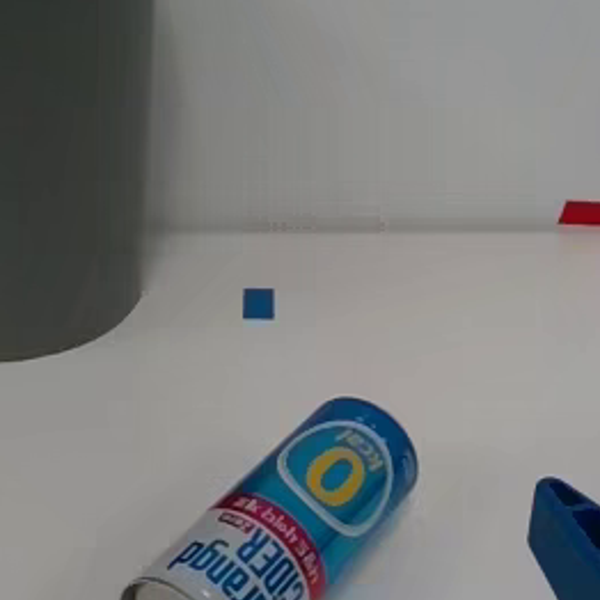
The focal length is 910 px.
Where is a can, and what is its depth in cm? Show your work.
Location: (269, 555)
Edge pixels: (223, 497), (325, 599)
Span in pixels = sqrt((325 - 223)^2 + (599 - 497)^2) = 144 px
True span: about 5.1 cm
Distance from the camera = focal length * true span / span in pixels = 910 * 5.1 / 144 = 32.2 cm
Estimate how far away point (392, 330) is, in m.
0.528
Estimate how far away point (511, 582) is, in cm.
35.6
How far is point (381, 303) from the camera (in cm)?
55.9
